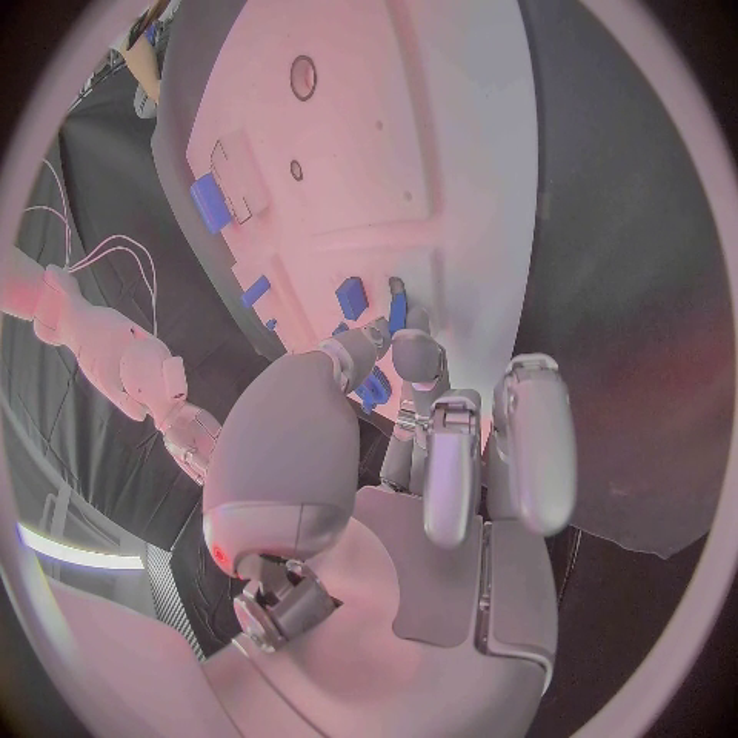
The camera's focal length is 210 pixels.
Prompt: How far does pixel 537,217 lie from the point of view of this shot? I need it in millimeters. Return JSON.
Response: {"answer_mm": 69}

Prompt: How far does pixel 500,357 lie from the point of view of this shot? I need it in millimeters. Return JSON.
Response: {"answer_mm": 123}

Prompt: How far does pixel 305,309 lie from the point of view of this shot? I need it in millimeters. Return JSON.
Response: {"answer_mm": 248}

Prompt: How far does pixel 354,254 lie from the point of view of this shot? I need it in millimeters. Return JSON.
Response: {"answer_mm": 140}

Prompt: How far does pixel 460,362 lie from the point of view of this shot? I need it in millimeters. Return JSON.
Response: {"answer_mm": 149}

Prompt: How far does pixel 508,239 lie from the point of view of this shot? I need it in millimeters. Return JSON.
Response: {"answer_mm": 79}

